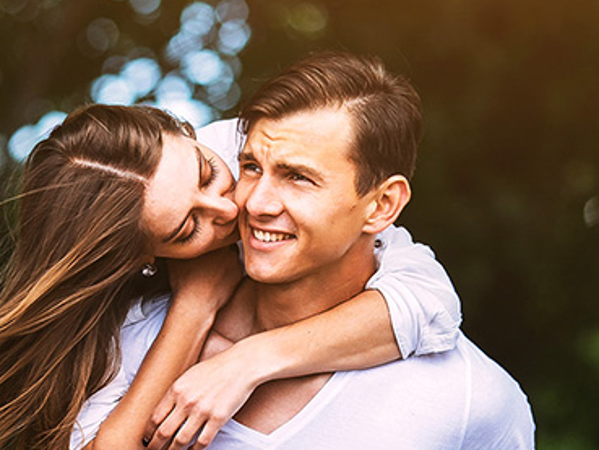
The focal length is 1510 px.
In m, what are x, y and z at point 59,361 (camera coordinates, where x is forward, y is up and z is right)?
(2.75, -0.25, -0.44)

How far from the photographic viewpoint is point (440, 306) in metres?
2.80

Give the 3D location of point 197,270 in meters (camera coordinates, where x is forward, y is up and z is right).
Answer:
(2.91, -0.09, -0.20)

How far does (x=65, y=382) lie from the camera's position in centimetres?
276

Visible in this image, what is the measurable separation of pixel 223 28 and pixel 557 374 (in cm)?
326

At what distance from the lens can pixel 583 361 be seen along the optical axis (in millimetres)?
10322

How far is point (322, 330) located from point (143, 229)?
1.21 feet

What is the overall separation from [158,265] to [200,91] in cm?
513

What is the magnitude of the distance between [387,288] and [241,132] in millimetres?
434

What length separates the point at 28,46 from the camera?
28.1 ft

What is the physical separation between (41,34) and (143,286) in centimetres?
581

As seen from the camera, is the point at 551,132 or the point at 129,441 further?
the point at 551,132

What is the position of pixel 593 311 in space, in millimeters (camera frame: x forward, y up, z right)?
(9456, -534, 1810)

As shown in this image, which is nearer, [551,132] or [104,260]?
[104,260]

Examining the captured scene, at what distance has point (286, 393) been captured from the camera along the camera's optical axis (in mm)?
2770

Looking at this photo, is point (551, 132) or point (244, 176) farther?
point (551, 132)

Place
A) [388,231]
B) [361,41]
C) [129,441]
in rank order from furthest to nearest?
[361,41]
[388,231]
[129,441]

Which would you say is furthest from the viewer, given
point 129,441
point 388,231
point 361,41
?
point 361,41

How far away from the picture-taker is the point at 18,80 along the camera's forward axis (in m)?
8.45

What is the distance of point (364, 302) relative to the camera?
9.12ft

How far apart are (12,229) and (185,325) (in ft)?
1.31

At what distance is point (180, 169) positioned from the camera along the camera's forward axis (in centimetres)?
275

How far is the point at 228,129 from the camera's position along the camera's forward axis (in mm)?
3066
